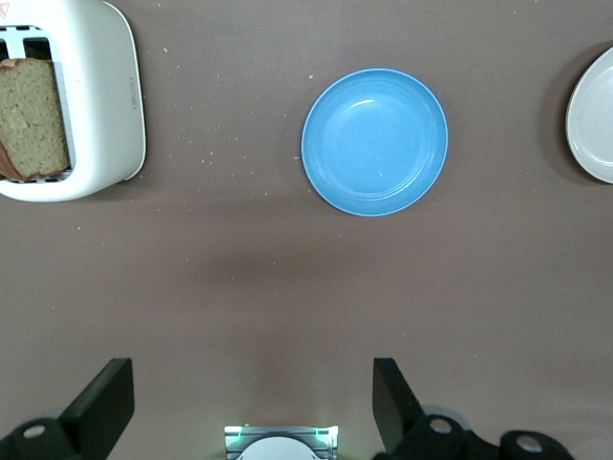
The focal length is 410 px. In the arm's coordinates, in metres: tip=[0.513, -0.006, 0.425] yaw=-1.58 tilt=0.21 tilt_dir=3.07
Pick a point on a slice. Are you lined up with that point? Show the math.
Slice: at (17, 102)
Going straight down, the gripper lands at: (276, 167)
Error right in the image ≈ -0.224 m
Error up in the image ≈ 0.102 m
Image right, in the arm's axes = (cos(yaw), sin(yaw)) = (cos(-1.58), sin(-1.58)) = (-0.009, -1.000)
Image up, in the arm's axes = (-sin(yaw), cos(yaw)) = (1.000, -0.009)
Move = error right · image right + error up · image up = -0.224 · (-0.009, -1.000) + 0.102 · (1.000, -0.009) = (0.104, 0.223) m
New position = tip + move = (0.513, -0.006) + (0.104, 0.223) = (0.617, 0.217) m
Distance to move = √(0.104² + 0.223²) = 0.246 m
Lined up (within 0.02 m)? 0.246 ≥ 0.02, so no
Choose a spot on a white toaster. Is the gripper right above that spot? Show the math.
White toaster: at (5, 13)
Going straight down, the gripper lands at: (276, 167)
Error right in the image ≈ -0.246 m
Error up in the image ≈ 0.182 m
Image right, in the arm's axes = (cos(yaw), sin(yaw)) = (cos(-1.58), sin(-1.58)) = (-0.009, -1.000)
Image up, in the arm's axes = (-sin(yaw), cos(yaw)) = (1.000, -0.009)
Move = error right · image right + error up · image up = -0.246 · (-0.009, -1.000) + 0.182 · (1.000, -0.009) = (0.184, 0.244) m
New position = tip + move = (0.513, -0.006) + (0.184, 0.244) = (0.697, 0.238) m
Distance to move = √(0.184² + 0.244²) = 0.306 m
Lined up (within 0.02 m)? 0.306 ≥ 0.02, so no
